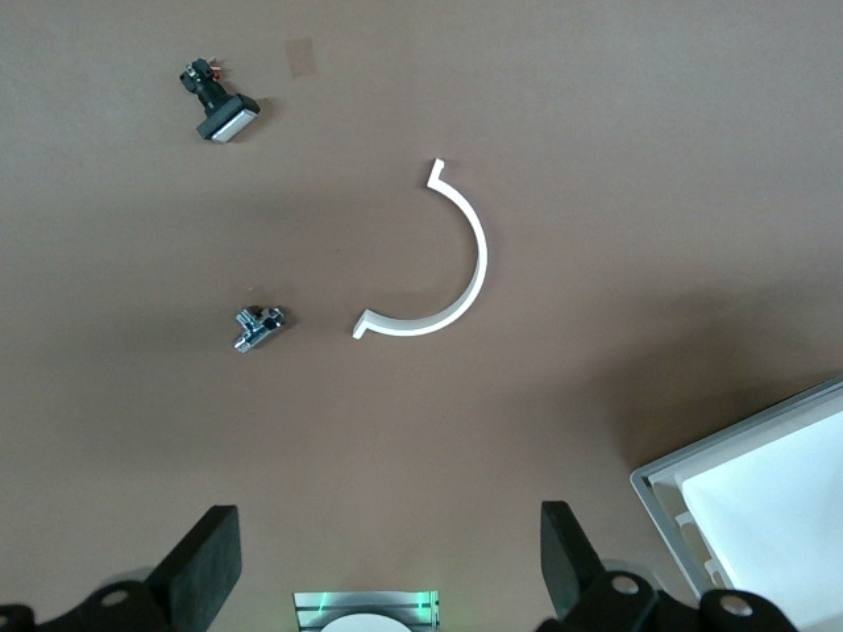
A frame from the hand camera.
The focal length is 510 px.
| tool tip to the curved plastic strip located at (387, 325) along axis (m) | 0.363 |
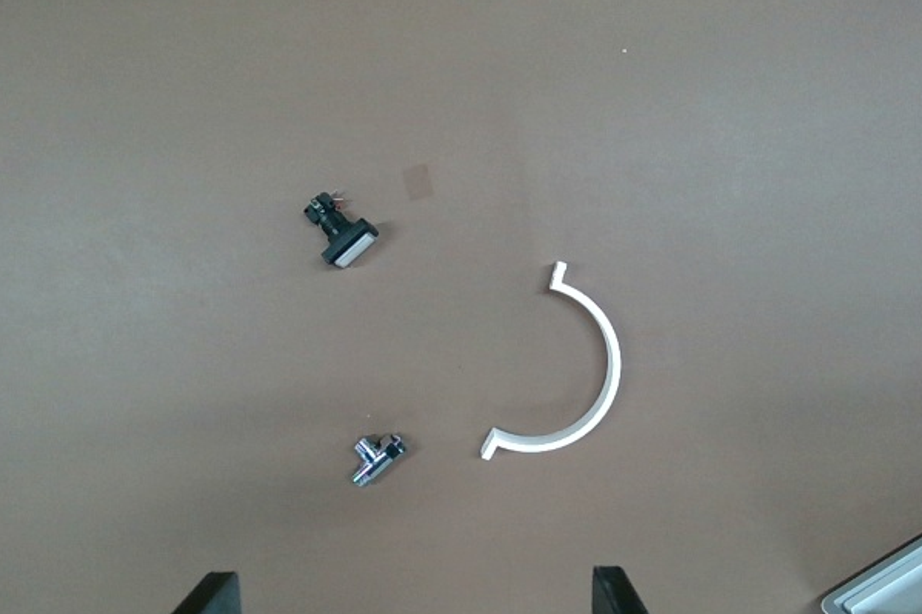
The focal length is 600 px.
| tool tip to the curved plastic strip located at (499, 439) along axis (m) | 0.391 |
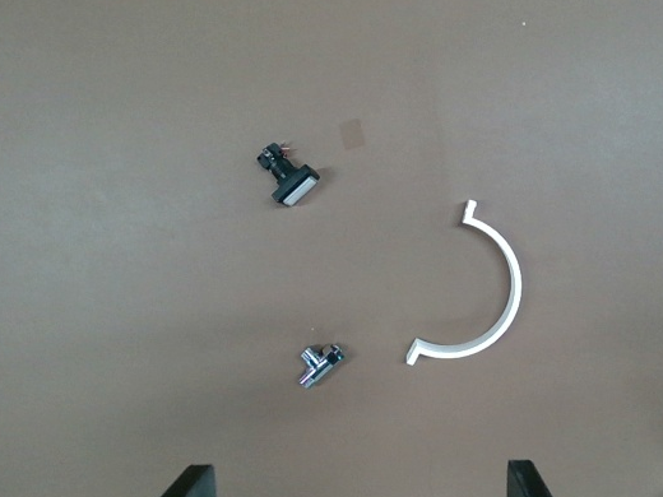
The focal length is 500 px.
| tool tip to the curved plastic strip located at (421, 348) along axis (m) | 0.390 |
